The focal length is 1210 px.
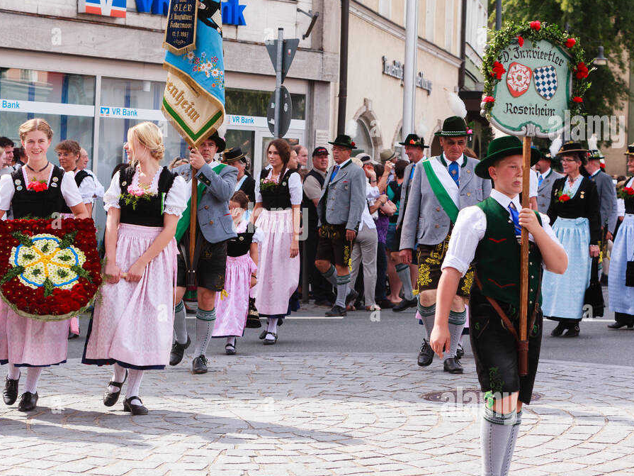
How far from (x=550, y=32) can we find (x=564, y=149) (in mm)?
5497

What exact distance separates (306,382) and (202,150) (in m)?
2.38

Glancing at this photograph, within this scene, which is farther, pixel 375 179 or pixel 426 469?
pixel 375 179

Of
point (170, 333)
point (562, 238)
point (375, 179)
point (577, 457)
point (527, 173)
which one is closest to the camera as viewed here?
point (527, 173)

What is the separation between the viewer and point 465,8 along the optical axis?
121 ft

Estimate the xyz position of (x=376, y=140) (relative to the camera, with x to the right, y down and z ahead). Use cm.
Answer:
(134, -220, 2731)

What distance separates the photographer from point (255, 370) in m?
10.2

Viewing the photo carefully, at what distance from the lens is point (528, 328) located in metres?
5.69

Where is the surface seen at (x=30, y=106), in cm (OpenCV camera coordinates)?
(-449, -206, 1874)

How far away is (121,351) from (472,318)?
3.02 metres

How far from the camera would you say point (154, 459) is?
21.6ft

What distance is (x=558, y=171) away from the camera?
14.9 m

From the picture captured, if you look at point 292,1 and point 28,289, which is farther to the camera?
point 292,1

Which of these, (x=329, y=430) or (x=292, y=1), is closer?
(x=329, y=430)

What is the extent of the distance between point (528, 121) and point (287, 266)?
6.42 meters

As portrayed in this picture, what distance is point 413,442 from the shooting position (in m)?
7.20

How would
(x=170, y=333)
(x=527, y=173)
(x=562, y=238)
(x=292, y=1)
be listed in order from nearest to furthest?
(x=527, y=173) < (x=170, y=333) < (x=562, y=238) < (x=292, y=1)

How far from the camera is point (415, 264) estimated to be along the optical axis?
11.1m

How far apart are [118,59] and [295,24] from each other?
4.30m

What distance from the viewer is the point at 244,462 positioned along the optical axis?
6.51m

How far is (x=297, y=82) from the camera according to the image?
2294 cm

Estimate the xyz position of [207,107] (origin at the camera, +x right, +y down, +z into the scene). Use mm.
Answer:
(-936, -1111, 10269)

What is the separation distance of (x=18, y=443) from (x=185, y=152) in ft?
46.0
